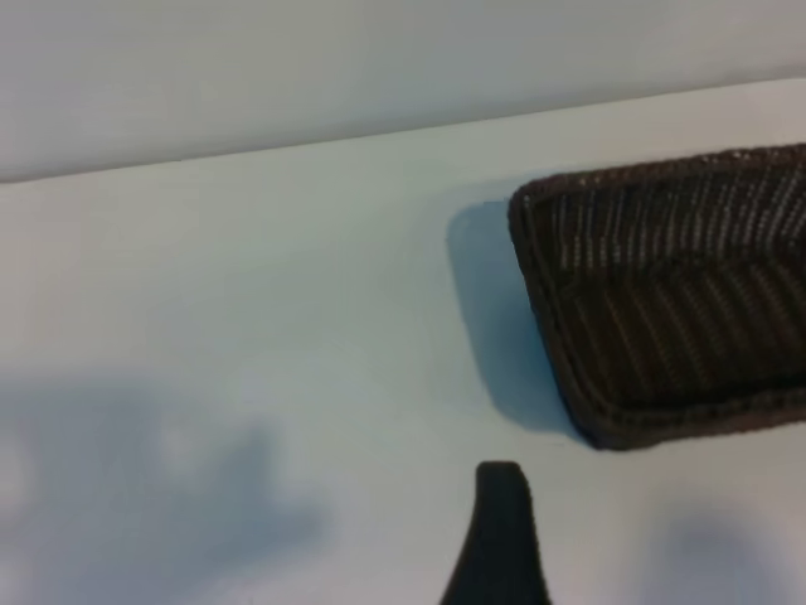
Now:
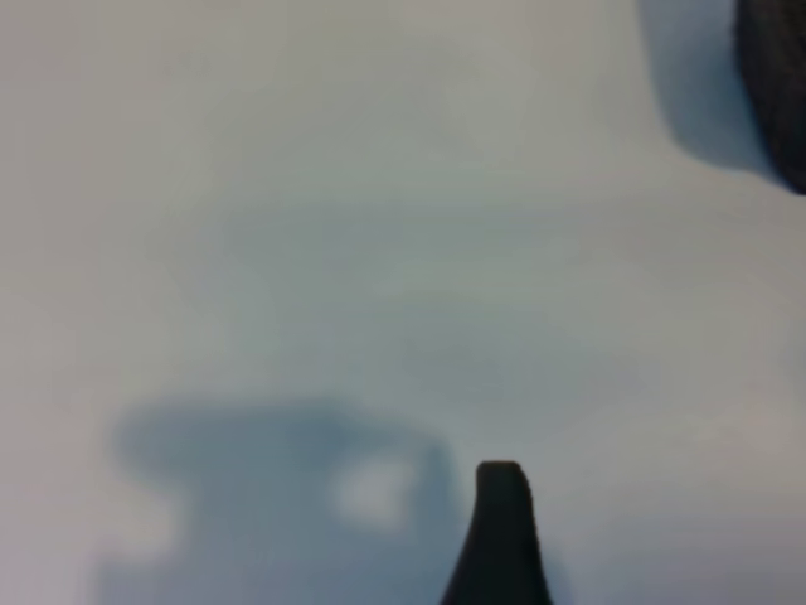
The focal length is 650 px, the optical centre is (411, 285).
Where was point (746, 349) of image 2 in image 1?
[584, 560]
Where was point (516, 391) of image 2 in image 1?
out of view
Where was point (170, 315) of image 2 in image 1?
out of view
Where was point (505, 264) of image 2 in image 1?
[396, 511]
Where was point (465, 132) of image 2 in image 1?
[349, 384]
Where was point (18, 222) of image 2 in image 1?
out of view
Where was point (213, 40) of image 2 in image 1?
[110, 316]
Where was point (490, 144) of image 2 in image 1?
[371, 393]
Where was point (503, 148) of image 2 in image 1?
[382, 395]
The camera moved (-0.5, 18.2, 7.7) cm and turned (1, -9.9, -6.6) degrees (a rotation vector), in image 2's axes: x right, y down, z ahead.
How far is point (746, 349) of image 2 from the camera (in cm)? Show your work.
Match in image 1: (584, 560)
Lens distortion: small
Without the rotation = (584, 560) rotated by (-1, 9.9, 6.6) degrees = (676, 617)
Shift in y = 617 - 349 = 268 px
Pixels from centre = 617 - 285 = 332 px
Depth = (focal length · move down - pixels from centre · move ahead) / shift = (650 · 18.2 - 332 · 7.7) / 268 = (11830 - 2556.4) / 268 = 9273.6 / 268 = 34.6 cm
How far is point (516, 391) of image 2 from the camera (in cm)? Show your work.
Match in image 1: out of view, so can't triangulate
Estimated depth ≈ 34.3 cm
